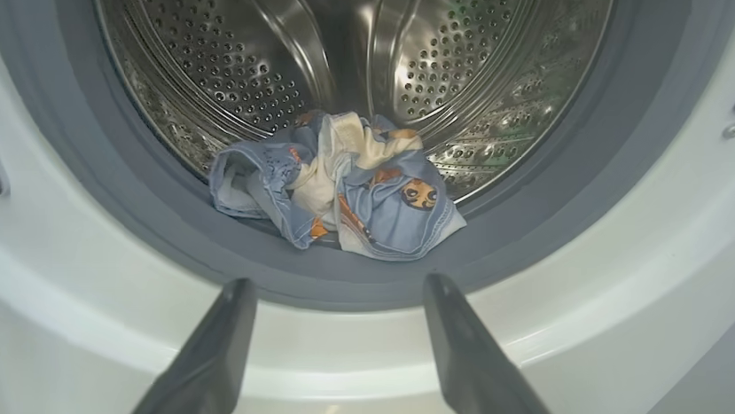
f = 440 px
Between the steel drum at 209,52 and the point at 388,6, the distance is 20.2 centimetres.
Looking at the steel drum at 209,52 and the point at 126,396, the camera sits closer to the point at 126,396.
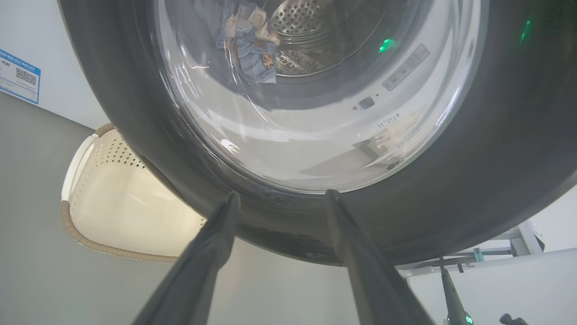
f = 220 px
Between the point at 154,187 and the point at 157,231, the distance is 9.8 centimetres.
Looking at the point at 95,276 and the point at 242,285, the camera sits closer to the point at 95,276.
